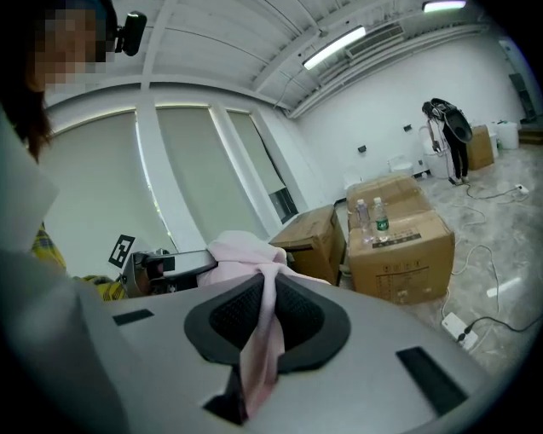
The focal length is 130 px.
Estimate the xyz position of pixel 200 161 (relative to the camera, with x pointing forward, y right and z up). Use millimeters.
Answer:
(1277, -799, 619)

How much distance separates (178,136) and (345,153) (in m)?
3.114

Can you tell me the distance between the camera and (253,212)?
5.304ft

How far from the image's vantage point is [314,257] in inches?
34.02

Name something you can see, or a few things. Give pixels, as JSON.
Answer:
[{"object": "cloth", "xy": [264, 332]}]

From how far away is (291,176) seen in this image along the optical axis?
6.907ft

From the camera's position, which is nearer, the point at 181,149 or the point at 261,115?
the point at 181,149

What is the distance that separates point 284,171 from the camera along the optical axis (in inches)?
84.20

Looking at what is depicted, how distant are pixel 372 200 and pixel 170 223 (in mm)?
1516

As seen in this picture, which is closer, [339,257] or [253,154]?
[339,257]

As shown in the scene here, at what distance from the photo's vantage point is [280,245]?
103.2cm

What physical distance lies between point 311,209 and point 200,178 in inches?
68.79

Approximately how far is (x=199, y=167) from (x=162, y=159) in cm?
41.7

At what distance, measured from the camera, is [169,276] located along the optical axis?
0.134 m

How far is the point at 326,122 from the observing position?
96.47 inches

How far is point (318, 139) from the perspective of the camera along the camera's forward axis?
107.64 inches

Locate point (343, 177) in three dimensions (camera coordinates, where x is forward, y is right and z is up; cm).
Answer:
(264.6, 165.9, 89.1)

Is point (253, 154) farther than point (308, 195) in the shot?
No
